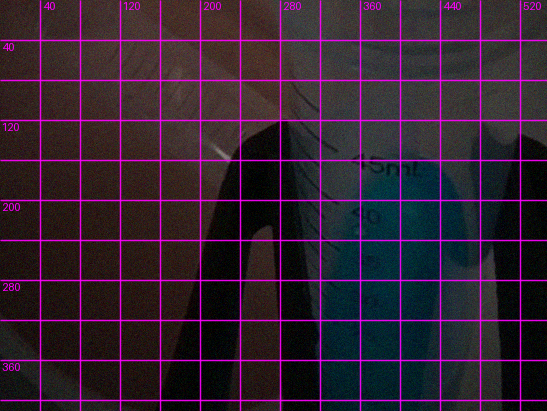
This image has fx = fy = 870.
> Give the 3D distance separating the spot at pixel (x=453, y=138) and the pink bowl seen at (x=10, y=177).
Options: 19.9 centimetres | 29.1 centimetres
19.9 centimetres
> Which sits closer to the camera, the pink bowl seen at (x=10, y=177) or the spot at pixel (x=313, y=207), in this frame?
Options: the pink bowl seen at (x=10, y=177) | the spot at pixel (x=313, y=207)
the spot at pixel (x=313, y=207)
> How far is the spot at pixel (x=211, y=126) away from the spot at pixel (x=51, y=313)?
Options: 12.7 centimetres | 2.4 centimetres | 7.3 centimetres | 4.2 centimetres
7.3 centimetres
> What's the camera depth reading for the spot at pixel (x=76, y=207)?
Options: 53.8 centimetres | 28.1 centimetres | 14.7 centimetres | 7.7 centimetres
28.1 centimetres
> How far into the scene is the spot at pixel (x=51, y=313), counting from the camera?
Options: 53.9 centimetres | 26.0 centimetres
26.0 centimetres
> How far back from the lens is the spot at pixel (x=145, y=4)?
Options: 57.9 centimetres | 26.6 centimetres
26.6 centimetres
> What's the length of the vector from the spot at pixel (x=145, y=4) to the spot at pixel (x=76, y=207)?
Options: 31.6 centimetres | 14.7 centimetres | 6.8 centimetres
6.8 centimetres
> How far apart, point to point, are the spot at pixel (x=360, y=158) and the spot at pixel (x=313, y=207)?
1.4 centimetres
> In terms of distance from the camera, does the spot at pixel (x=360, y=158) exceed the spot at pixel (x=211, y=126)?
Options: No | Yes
No
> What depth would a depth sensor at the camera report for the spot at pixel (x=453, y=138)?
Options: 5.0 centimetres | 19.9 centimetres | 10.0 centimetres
10.0 centimetres
